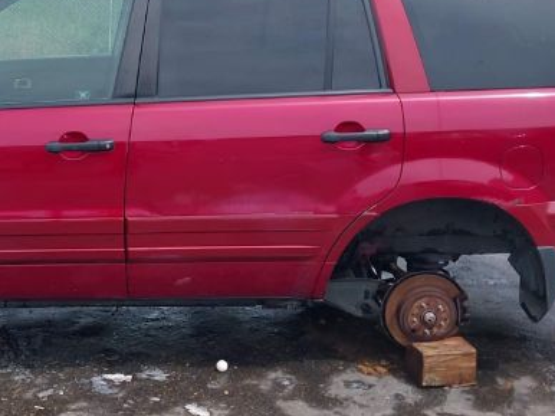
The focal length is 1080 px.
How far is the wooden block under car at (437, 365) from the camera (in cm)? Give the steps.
Edges: (407, 362), (477, 362)
Real size ≈ 29.0 cm
Size in the image = 477 - 407 = 70 px
Distance from the camera = focal length * real size / size in the image = 1080 * 29.0 / 70 = 447.4 cm
